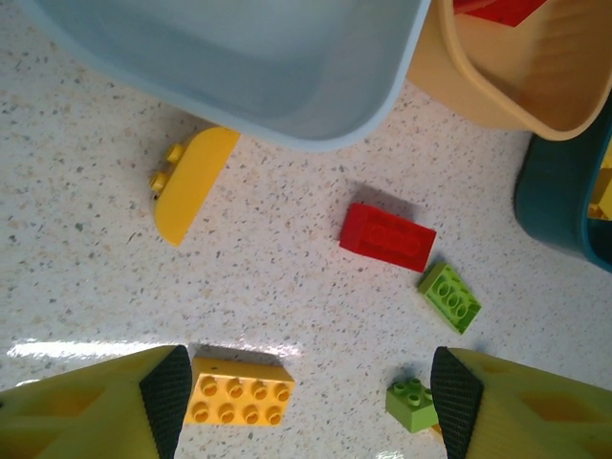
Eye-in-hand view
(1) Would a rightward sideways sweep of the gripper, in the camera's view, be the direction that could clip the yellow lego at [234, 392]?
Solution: No
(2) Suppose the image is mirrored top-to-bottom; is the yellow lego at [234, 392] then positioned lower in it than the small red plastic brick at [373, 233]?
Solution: No
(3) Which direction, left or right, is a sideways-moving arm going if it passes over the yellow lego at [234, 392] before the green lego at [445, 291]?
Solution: Right
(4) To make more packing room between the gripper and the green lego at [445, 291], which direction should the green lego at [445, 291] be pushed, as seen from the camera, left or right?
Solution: Right
